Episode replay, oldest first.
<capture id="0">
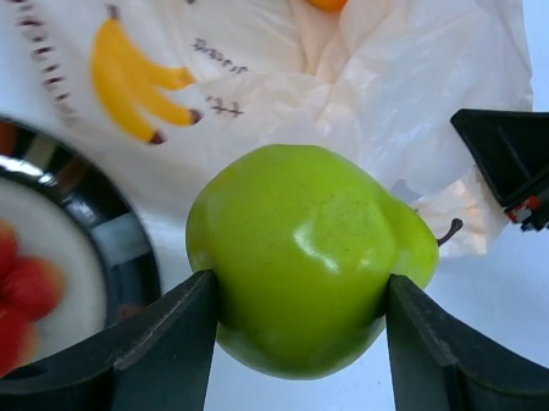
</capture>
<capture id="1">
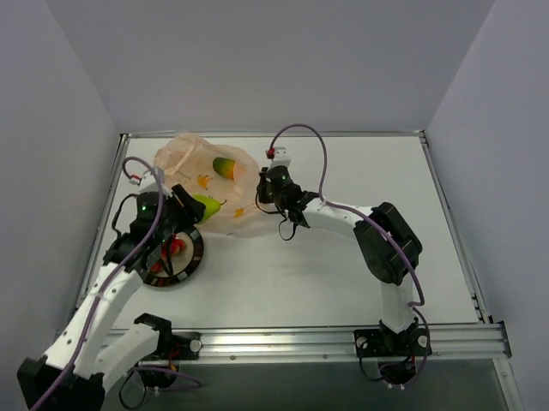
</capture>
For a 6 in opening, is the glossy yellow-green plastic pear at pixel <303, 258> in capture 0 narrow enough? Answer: yes
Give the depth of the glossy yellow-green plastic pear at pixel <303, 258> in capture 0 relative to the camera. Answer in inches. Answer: about 5.2 in
